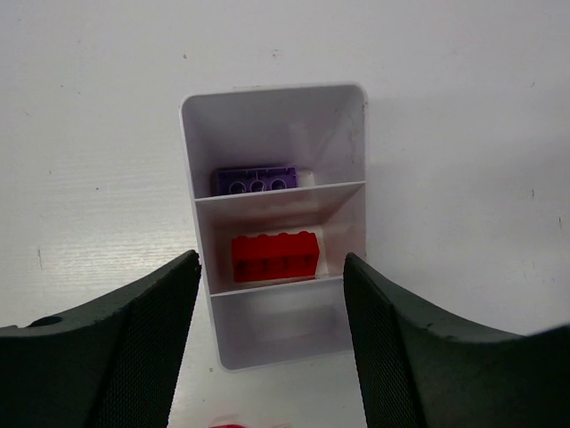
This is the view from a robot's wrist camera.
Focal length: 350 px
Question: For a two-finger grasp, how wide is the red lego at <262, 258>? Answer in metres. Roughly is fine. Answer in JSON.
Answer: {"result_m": 0.03}

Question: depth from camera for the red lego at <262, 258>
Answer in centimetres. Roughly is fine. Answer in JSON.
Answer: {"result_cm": 25}

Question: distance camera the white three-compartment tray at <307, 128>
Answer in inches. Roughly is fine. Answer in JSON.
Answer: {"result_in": 9}

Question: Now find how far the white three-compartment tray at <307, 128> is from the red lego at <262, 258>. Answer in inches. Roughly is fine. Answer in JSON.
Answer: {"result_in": 4}

